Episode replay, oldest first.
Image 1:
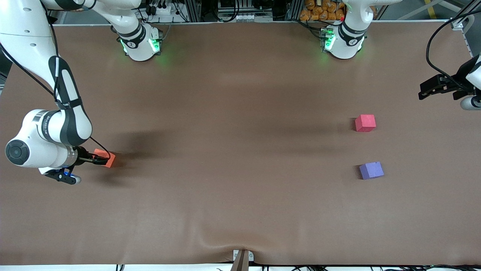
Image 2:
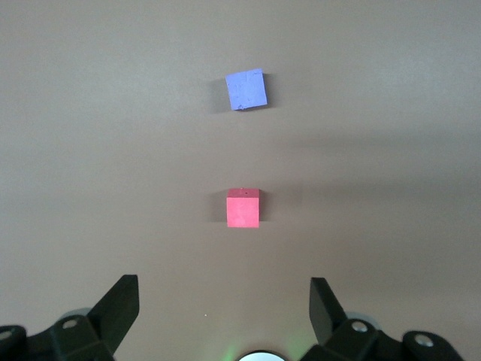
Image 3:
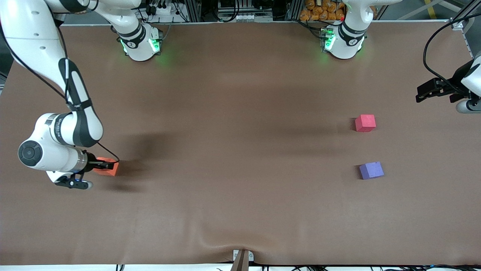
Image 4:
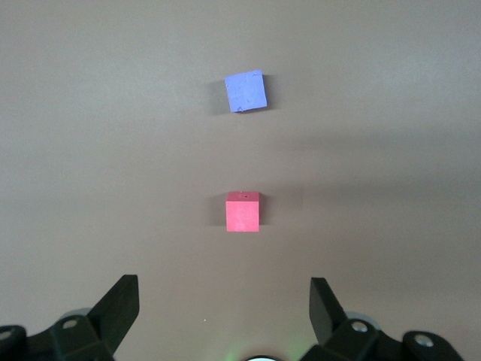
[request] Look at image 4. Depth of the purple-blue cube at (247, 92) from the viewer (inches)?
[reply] 18.9 inches
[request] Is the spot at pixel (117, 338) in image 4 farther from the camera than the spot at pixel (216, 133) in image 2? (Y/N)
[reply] N
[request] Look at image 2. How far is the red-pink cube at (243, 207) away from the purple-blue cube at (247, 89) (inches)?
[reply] 8.2 inches
